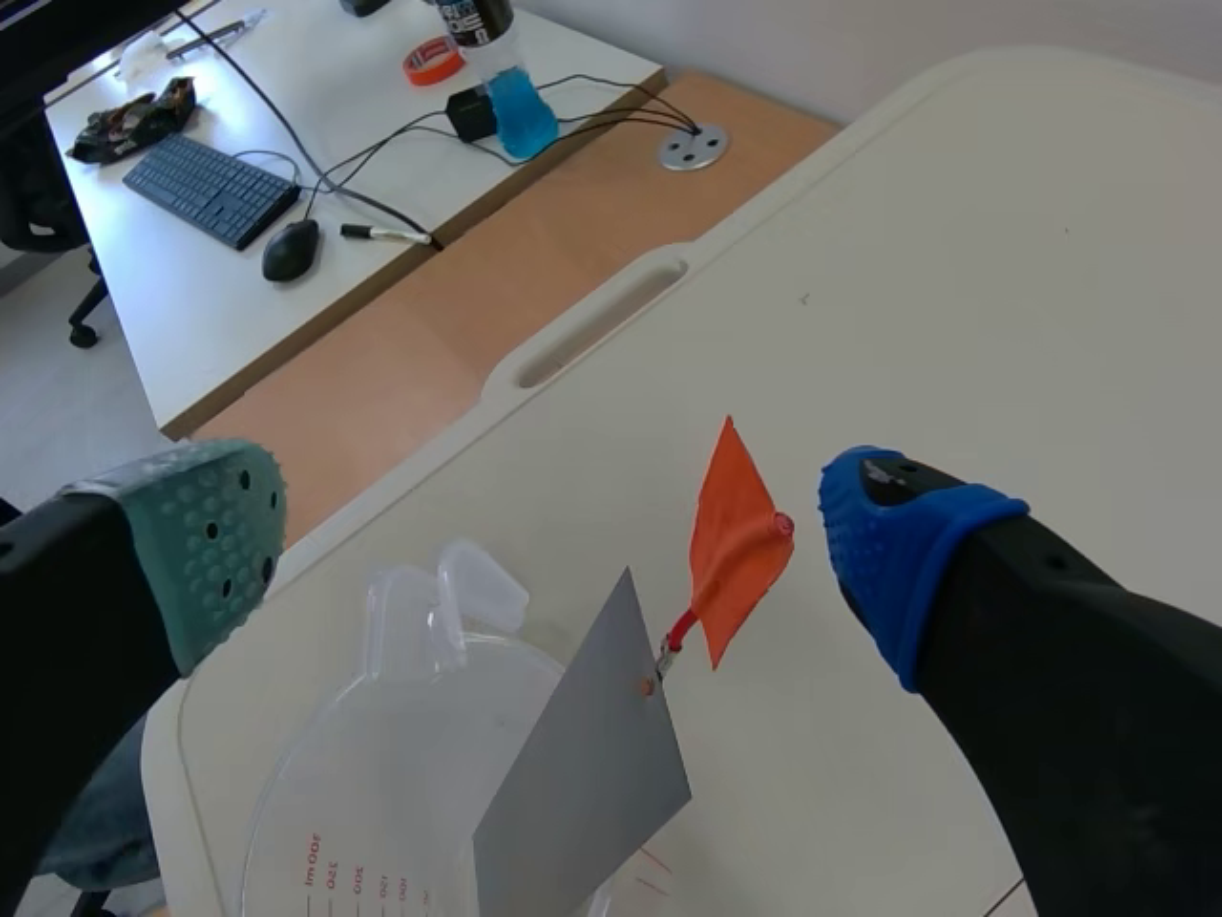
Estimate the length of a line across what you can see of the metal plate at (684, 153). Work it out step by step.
Physical size ≈ 7.3 cm
Edge pixels: (659, 157), (727, 139)
Size in the image = √((727 - 659)² + (157 - 139)²) = 70 px
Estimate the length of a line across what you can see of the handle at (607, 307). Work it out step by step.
Physical size ≈ 12.3 cm
Edge pixels: (486, 399), (680, 254)
Size in the image = √((680 - 486)² + (399 - 254)²) = 242 px
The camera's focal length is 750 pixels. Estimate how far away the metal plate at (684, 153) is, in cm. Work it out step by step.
Distance = focal length · physical size / size in the image = 750 · 7.3 / 70 = 78.2 cm
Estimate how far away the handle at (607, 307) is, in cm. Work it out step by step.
Distance = focal length · physical size / size in the image = 750 · 12.3 / 242 = 38.1 cm
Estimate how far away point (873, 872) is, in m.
0.212
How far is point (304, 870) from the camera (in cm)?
18.4
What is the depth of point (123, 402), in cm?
203.9
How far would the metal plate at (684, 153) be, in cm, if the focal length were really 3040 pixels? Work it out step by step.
Distance = focal length · physical size / size in the image = 3040 · 7.3 / 70 = 317.0 cm
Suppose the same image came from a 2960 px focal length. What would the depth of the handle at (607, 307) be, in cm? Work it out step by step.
Distance = focal length · physical size / size in the image = 2960 · 12.3 / 242 = 150.4 cm
